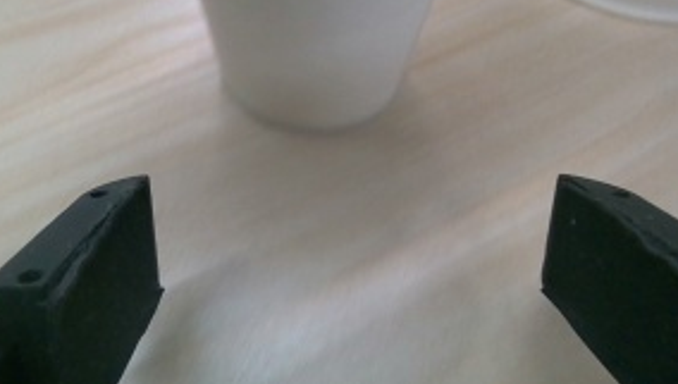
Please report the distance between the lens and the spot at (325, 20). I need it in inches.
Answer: About 4.3 inches
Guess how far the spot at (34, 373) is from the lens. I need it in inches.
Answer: About 2.4 inches
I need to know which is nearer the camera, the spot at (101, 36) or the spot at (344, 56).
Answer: The spot at (344, 56)
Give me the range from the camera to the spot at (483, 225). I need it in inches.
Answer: About 5.2 inches
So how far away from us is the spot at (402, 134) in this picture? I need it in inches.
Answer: About 5.7 inches
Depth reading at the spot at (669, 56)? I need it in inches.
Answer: About 6.6 inches
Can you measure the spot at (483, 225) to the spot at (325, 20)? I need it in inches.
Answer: About 2.5 inches
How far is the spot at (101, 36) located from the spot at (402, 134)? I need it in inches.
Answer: About 3.9 inches
